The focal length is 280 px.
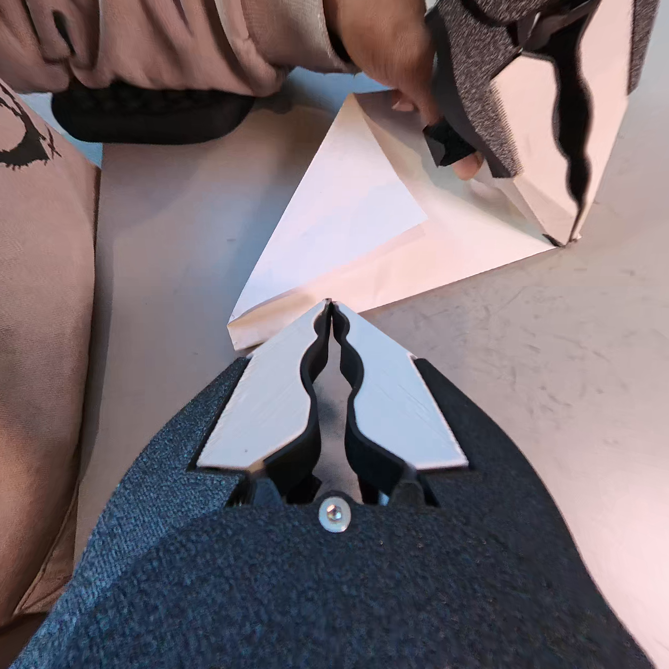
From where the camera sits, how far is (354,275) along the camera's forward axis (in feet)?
0.60

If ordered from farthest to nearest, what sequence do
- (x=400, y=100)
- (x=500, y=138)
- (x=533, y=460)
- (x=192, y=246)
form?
(x=192, y=246) → (x=400, y=100) → (x=533, y=460) → (x=500, y=138)

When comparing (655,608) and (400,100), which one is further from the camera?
(400,100)

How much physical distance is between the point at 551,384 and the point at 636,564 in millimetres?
85

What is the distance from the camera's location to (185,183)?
22.0 centimetres

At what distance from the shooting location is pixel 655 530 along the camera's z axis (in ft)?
0.43

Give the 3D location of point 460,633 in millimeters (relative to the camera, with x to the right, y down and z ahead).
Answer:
(17, 42, 39)

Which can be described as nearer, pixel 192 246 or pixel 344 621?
pixel 344 621

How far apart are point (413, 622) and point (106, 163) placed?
33.6 centimetres

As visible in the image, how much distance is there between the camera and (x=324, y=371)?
0.558 ft

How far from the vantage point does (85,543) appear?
16.4 cm

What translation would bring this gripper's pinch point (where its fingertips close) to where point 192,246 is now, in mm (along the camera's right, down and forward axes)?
(-103, -50, 52)

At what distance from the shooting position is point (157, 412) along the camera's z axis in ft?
0.58

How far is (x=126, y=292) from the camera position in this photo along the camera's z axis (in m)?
0.20

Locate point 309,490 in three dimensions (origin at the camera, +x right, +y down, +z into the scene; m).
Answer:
(-0.014, 0.086, 0.154)

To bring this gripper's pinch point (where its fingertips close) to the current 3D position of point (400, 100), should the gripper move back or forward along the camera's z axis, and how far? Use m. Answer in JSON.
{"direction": "forward", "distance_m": 0.019}

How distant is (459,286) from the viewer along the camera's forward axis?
172 millimetres

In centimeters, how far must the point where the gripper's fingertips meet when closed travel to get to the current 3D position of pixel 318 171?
9.4

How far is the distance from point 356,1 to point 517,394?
208 millimetres

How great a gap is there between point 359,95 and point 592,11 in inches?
5.64

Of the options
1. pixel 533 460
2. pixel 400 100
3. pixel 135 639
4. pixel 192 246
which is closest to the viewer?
pixel 135 639

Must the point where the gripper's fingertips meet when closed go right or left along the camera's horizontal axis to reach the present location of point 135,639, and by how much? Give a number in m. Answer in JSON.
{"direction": "left", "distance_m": 0.027}

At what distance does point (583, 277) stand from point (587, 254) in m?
0.01

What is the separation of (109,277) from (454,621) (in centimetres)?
26.2

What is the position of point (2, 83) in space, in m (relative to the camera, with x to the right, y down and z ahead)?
(-0.213, -0.161, 0.180)

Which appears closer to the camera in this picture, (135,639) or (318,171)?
(135,639)

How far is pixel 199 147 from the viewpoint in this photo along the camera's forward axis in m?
0.23
